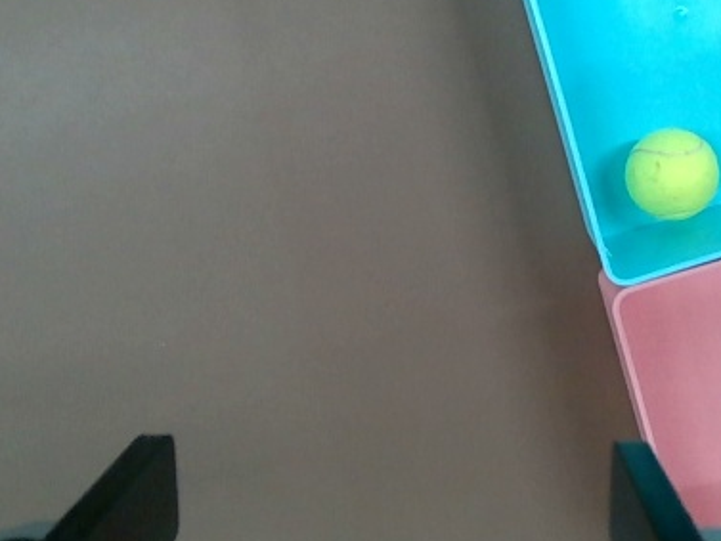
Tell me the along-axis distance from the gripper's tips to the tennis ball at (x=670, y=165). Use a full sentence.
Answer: To be level with the tennis ball at (x=670, y=165), the gripper must still advance 14.1 inches.
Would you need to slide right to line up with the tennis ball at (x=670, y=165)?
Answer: yes
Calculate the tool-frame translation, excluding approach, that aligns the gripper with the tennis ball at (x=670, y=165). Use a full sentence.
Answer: The alignment correction needed for the tennis ball at (x=670, y=165) in the end effector's frame is 6.7 inches to the right and 1.4 inches up.
